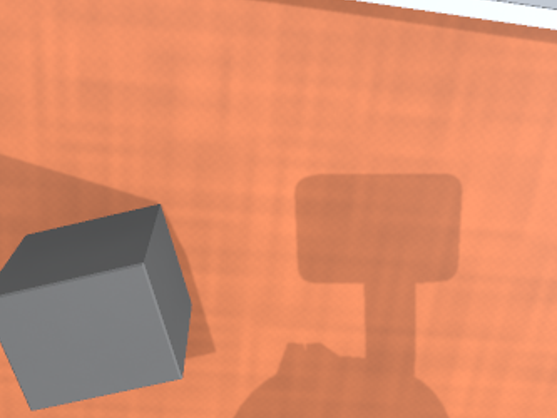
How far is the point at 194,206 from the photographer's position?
204 millimetres

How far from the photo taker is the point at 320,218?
20.7 centimetres

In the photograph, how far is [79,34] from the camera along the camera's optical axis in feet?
0.61

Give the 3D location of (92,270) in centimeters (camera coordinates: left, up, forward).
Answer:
(4.4, -1.5, 16.8)

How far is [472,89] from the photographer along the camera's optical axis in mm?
196

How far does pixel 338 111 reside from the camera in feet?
0.64

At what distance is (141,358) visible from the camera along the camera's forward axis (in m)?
0.17

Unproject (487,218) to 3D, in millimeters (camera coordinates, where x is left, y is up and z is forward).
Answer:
(-60, -3, 209)

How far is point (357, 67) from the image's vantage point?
0.19 m

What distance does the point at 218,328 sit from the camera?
0.715ft
